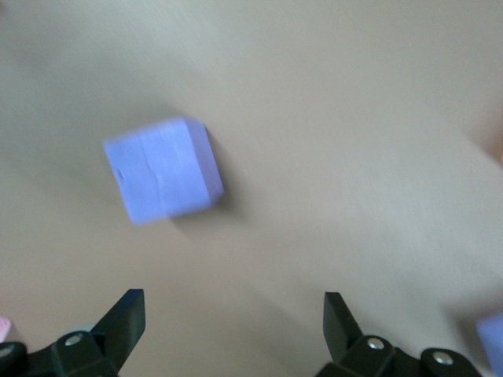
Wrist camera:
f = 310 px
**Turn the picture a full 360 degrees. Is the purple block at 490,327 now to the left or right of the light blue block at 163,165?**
Right.

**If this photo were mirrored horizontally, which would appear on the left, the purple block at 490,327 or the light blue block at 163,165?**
The purple block.

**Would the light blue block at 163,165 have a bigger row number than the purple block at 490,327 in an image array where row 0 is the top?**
No.

